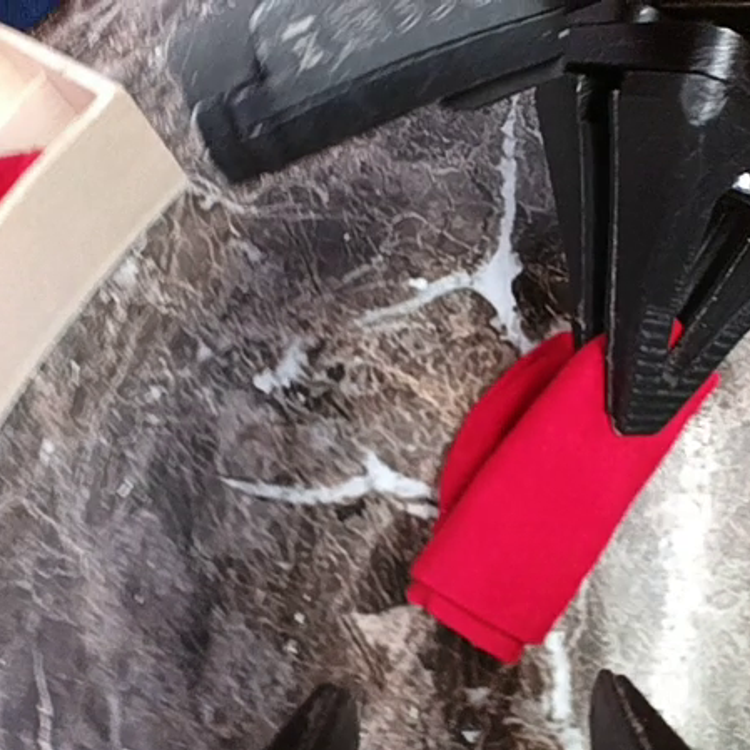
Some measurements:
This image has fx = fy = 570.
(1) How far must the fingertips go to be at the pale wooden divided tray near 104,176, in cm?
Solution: about 18.6 centimetres
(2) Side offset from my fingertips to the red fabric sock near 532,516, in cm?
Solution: 1.3 centimetres to the right
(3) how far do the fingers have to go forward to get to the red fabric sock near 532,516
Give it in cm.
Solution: about 3.7 centimetres
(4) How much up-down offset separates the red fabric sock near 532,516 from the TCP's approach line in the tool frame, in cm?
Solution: 1.4 centimetres up
